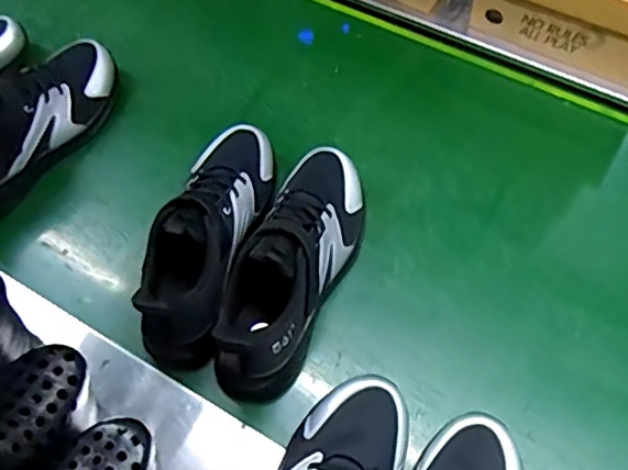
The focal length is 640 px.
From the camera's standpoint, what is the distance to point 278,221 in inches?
24.71

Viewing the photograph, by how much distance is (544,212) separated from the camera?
73.7cm

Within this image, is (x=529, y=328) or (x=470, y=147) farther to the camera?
(x=470, y=147)

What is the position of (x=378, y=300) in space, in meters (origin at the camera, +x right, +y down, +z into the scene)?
(0.071, 0.072, 0.702)

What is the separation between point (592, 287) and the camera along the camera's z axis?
68.5 cm

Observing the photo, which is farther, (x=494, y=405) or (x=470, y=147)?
(x=470, y=147)

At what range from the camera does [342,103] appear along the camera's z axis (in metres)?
0.849

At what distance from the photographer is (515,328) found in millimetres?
677

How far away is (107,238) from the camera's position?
76.3 cm

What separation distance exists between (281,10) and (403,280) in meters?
0.457

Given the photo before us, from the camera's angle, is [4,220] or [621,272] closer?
[621,272]

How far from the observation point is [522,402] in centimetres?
64.3

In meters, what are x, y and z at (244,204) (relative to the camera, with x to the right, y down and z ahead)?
(-0.075, -0.033, 0.696)

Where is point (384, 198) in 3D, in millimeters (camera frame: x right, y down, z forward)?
(84, -44, 763)

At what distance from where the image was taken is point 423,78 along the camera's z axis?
86.4 cm

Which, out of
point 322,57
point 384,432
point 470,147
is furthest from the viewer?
point 322,57

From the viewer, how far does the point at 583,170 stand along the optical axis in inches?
30.22

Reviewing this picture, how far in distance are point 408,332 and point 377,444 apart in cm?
17.2

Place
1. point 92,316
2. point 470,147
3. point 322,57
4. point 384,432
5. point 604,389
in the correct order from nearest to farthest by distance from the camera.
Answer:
point 384,432 → point 604,389 → point 92,316 → point 470,147 → point 322,57

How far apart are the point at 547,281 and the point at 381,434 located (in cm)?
27.7

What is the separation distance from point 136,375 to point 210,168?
0.781 ft

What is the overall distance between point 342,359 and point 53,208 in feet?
1.405

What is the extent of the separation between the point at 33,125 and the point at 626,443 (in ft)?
2.381
